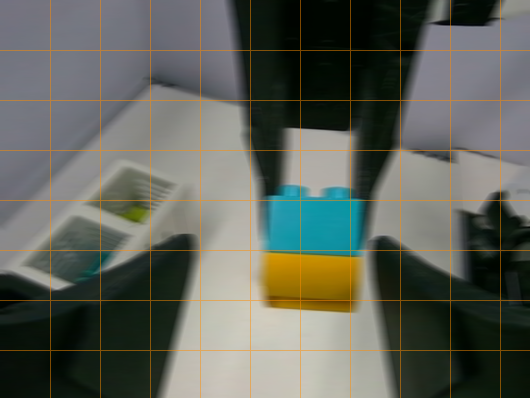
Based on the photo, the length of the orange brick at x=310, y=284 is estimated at 31 millimeters.
